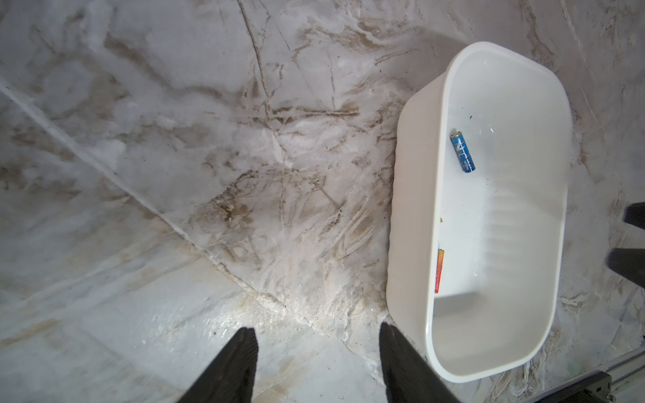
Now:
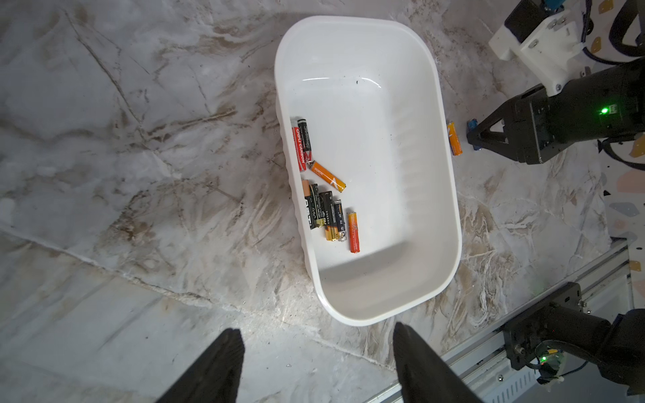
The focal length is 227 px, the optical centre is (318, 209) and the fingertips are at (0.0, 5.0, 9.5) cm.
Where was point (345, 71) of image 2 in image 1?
[466, 103]
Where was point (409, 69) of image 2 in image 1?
[544, 128]
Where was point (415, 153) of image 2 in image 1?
[512, 205]
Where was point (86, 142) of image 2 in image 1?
[212, 103]
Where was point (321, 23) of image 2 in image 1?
[492, 51]
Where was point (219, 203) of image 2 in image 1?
[320, 204]
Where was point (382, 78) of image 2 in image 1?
[496, 121]
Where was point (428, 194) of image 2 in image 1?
[520, 253]
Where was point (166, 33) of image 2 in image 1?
[315, 13]
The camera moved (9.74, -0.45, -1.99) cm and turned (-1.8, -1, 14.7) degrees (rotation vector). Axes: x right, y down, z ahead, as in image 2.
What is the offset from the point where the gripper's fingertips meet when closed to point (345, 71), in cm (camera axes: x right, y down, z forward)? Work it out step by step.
In image 1: (466, 103)
Lens distortion: small
Without the rotation = (466, 103) rotated by (1.8, 1, -14.7) degrees = (441, 57)
Shift in x = 441 − 345 = 96 px
Pixels from centre = 441 − 318 = 123 px
Depth = (focal length × move right − pixels from centre × move ahead) ÷ shift = (227 × 9.74 − 123 × (-1.99)) ÷ 96 = (2210.98 − (-244.77)) ÷ 96 = 2455.75 ÷ 96 = 25.6 cm
Right of the camera ≈ 3.1 cm
Down from the camera ≈ -14.6 cm
From the fingertips = (right, down, depth) − fingertips = (3.1, -14.6, 25.6) − (0.0, 5.0, 9.5) = (3.1, -19.6, 16.1) cm
If I closed now, would that point be between the fingertips? no
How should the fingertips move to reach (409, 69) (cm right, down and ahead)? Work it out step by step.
In image 1: (544, 128)
Lens distortion: small
Without the rotation = (544, 128) rotated by (1.8, 1, -14.7) degrees = (526, 61)
Shift in x = 526 − 409 = 117 px
Pixels from centre = 526 − 318 = 208 px
Depth = (focal length × move right − pixels from centre × move ahead) ÷ shift = (227 × 9.74 − 208 × (-1.99)) ÷ 117 = (2210.98 − (-413.92)) ÷ 117 = 2624.9 ÷ 117 = 22.4 cm
Right of the camera ≈ 9.0 cm
Down from the camera ≈ -13.0 cm
From the fingertips = (right, down, depth) − fingertips = (9.0, -13.0, 22.4) − (0.0, 5.0, 9.5) = (9.0, -18.0, 12.9) cm
If I closed now, would that point be between the fingertips? no
